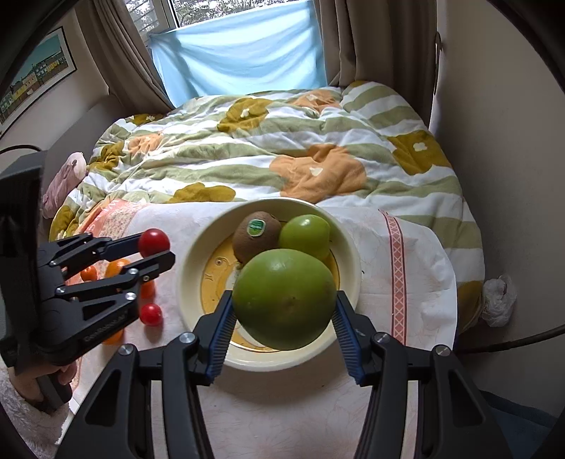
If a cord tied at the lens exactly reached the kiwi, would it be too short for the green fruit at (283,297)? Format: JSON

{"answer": "no"}

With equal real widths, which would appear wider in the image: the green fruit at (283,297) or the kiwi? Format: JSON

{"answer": "the green fruit"}

